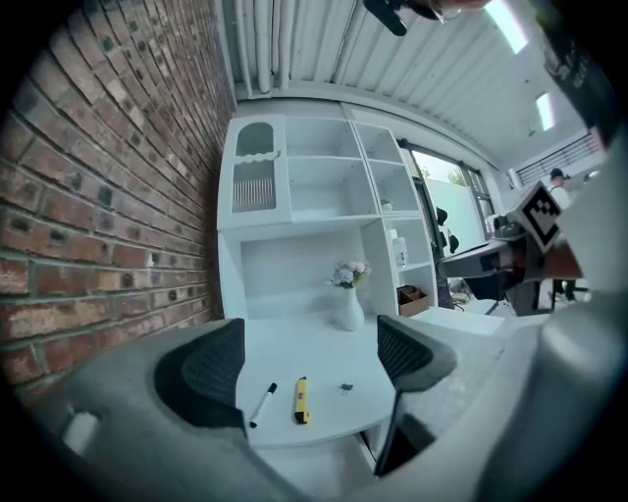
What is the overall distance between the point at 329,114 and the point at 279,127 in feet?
3.047

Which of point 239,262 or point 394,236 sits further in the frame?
point 394,236

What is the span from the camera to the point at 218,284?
0.705m

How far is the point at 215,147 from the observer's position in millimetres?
691

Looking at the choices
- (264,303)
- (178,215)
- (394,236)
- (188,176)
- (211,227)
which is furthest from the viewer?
(394,236)

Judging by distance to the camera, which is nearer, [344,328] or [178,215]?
[178,215]

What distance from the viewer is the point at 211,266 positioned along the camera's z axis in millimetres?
658

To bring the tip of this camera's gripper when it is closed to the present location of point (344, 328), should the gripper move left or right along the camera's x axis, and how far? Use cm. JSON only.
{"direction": "right", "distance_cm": 14.7}

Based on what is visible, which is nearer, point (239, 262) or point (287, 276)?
point (239, 262)

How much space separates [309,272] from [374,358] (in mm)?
572

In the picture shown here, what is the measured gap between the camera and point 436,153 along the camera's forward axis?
1.842 m

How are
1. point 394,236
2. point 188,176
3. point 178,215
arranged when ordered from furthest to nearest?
point 394,236
point 188,176
point 178,215

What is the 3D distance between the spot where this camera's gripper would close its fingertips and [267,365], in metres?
0.497

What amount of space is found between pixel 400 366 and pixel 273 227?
0.599 m

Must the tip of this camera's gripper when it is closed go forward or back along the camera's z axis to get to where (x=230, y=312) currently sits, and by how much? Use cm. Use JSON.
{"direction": "forward", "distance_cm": 39.8}

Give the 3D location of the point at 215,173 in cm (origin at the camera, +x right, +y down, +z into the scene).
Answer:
(-57.1, -43.9, 72.6)

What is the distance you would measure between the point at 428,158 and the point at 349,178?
84.69 inches

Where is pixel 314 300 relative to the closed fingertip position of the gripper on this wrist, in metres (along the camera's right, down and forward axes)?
(0.002, 0.263, 0.746)

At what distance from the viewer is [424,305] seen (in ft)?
2.018

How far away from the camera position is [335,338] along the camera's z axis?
57.5 cm

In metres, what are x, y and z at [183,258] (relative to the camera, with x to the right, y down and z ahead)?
(-0.477, 0.040, 0.449)

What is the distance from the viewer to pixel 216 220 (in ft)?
2.458

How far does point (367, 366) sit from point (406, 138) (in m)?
2.552

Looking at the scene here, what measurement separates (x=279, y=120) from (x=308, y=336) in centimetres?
109.7

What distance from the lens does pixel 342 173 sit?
2.554ft

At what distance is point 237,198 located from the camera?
55.1cm

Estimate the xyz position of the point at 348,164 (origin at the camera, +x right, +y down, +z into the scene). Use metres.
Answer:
(0.188, -0.436, 0.704)
